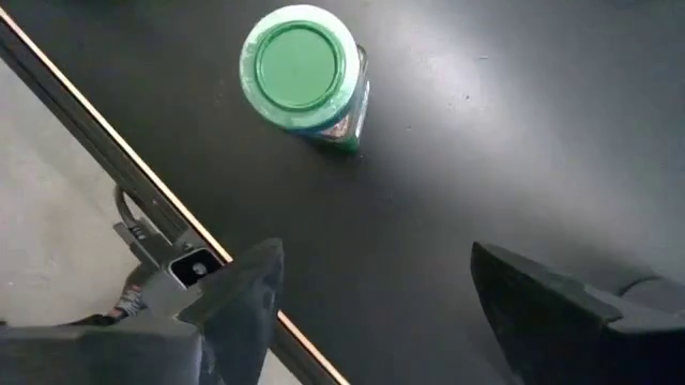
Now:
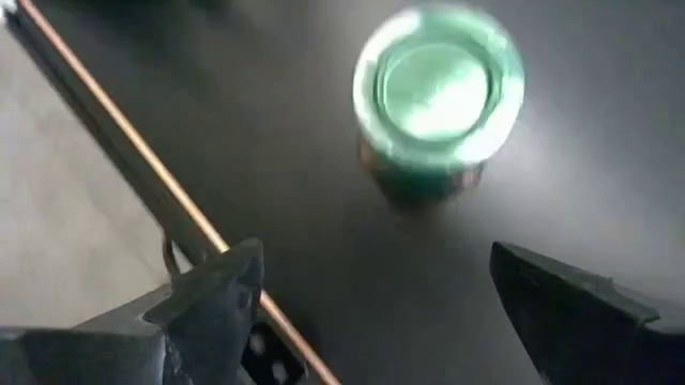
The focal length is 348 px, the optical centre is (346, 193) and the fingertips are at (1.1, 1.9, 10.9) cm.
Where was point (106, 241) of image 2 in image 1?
[62, 196]
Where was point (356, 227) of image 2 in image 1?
[287, 175]
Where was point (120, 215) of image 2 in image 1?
[73, 170]
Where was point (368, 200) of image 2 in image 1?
[295, 151]
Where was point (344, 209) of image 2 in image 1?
[275, 160]
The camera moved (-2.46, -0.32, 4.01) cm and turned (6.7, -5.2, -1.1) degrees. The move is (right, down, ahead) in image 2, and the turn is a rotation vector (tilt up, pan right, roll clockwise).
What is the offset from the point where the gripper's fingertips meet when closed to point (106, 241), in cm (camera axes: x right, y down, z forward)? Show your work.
Match in image 1: (62, 196)
Lens distortion: small, but there's too little parallax to triangulate reliably
Depth by eye ≈ 22.8 cm
Right of the camera ≈ -15.9 cm
Down from the camera ≈ 3.2 cm
Offset = (right, down, depth) − fingertips = (-15.9, 3.2, 22.8) − (1.1, 1.9, 10.9) = (-17.0, 1.3, 11.9) cm
Between the fingers? no
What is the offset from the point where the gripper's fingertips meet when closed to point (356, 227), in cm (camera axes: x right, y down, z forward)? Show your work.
Match in image 1: (287, 175)
Lens distortion: small
Corrected for the turn = (287, 175) rotated by (-6.7, 5.2, 1.1) degrees = (319, 215)
Parallax in x = 319 − 356 = -37 px
Pixels from centre = 319 − 346 = -27 px
Depth = (focal length × move right − pixels from centre × move ahead) ÷ parallax = (348 × (-2.46) − (-27) × 4.01) ÷ (-37) = (-856.08 − (-108.27)) ÷ (-37) = -747.81 ÷ (-37) = 20.2 cm
Right of the camera = (x − centre x) × depth ÷ focal length = (356 − 346) × 20.2 ÷ 348 = 0.6 cm
Down from the camera = (y − centre y) × depth ÷ focal length = (227 − 193) × 20.2 ÷ 348 = 2.0 cm
Offset = (right, down, depth) − fingertips = (0.6, 2.0, 20.2) − (1.1, 1.9, 10.9) = (-0.5, 0.1, 9.3) cm
Between the fingers? no
